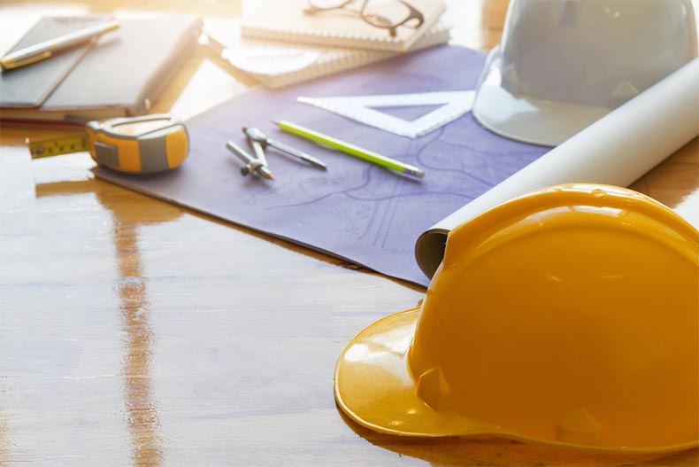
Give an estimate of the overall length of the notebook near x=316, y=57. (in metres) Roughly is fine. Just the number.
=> 0.3
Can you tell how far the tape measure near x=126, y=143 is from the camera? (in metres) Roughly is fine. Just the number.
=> 1.3
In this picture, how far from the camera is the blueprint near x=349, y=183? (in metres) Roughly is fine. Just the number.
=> 1.3
